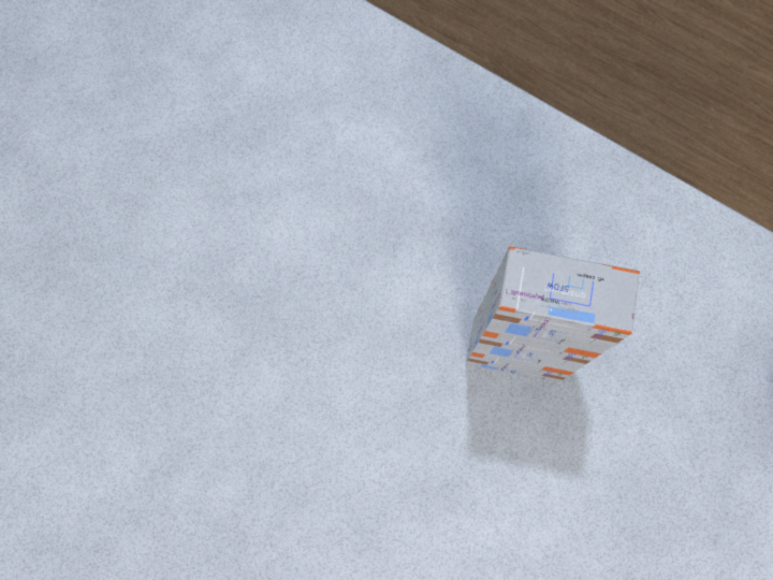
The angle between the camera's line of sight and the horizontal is 74°.
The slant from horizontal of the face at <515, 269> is 0°.
